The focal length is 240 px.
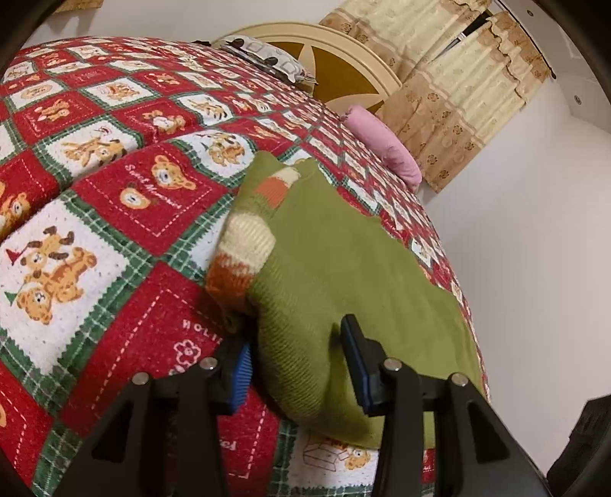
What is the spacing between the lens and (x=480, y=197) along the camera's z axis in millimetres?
1495

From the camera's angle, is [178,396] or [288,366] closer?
[178,396]

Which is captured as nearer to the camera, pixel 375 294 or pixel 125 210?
pixel 125 210

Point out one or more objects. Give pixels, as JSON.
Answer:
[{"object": "orange-and-cream striped sleeve", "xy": [248, 249]}, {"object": "white wall", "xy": [535, 267]}, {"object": "small green knitted sweater", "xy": [343, 267]}]

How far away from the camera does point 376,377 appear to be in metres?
0.073

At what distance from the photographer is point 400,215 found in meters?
0.545

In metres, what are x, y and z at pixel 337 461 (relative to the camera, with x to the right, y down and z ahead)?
(0.022, 0.112, 0.095)

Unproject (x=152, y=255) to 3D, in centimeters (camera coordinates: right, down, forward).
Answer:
(-7.6, -0.3, 10.4)

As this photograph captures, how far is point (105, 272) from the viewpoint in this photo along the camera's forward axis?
0.266 ft

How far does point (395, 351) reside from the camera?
0.505ft

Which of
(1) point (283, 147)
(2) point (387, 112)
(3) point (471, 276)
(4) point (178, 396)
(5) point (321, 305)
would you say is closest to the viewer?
(4) point (178, 396)

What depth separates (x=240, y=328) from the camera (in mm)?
100

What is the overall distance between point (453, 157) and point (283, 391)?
187.7 centimetres

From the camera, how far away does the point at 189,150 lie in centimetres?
17.0

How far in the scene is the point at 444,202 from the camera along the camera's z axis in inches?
63.81

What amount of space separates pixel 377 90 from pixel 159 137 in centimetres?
157.1

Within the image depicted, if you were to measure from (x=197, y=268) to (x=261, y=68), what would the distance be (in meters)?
1.322

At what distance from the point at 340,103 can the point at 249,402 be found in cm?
167.4
